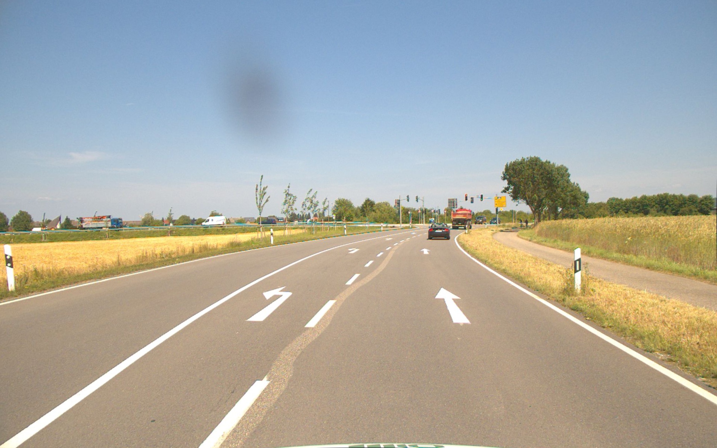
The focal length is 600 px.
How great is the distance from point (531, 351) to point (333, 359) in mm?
2315

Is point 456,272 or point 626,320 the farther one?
point 456,272

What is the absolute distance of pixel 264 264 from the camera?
20.9 metres

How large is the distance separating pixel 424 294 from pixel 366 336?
4.58 meters

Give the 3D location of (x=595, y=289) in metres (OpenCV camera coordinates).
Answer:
(4.69, 1.33, 12.23)

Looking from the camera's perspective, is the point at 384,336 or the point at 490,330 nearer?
the point at 384,336

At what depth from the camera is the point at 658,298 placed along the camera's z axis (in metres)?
11.1

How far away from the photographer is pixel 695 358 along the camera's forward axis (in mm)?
6595

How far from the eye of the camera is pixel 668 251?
2238 cm

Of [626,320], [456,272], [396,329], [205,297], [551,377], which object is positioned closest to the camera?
[551,377]

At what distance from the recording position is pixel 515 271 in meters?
17.5

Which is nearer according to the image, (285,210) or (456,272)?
(456,272)

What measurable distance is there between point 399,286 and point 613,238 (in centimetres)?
1936

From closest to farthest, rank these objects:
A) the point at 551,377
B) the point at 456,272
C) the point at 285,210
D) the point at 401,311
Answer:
the point at 551,377 → the point at 401,311 → the point at 456,272 → the point at 285,210

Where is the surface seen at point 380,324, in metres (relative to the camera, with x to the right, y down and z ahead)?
(0.23, 1.43, 8.70)

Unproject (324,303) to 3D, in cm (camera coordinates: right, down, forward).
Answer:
(-71, 141, 1074)

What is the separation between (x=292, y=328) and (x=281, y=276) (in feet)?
26.5

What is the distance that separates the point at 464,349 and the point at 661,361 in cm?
211

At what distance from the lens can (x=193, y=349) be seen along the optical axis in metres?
6.97

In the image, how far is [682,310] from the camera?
9.80 metres

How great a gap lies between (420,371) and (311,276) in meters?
10.5

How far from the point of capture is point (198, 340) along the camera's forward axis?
296 inches

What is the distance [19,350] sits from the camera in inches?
274
